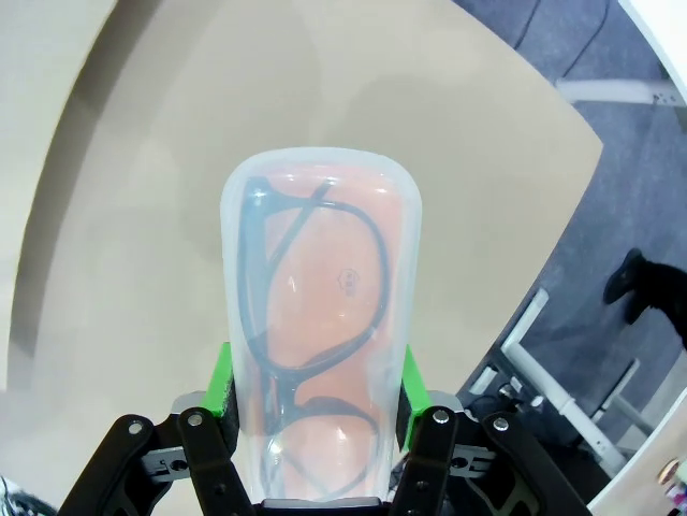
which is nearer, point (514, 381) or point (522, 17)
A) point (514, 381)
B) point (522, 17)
B
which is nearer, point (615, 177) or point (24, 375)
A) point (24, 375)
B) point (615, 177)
A
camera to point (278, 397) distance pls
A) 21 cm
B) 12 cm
B
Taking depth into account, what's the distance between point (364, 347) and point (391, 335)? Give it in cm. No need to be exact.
1 cm
